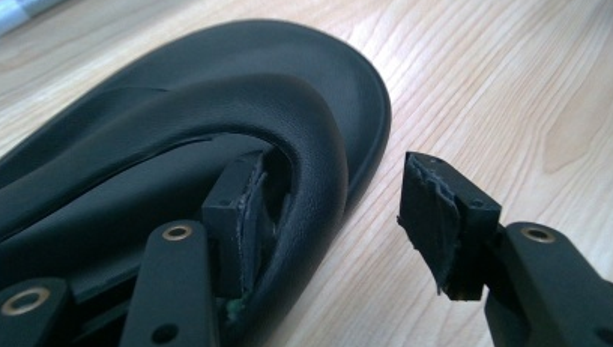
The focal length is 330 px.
Q: Pixel (71, 57): less than 8.1 cm from camera?
A: No
Q: Find the distance between pixel (353, 138) and the camera. (Unit: centimeters)
A: 14.7 cm
Q: Give the depth of pixel (576, 221) relative to the camera. (Unit: centimeters)
A: 16.4 cm
Q: Answer this for the image: pixel (474, 11) closer to the camera than pixel (310, 123)?
A: No
Q: Depth estimate for pixel (254, 96), please. (Unit: centimeters)
A: 9.5 cm
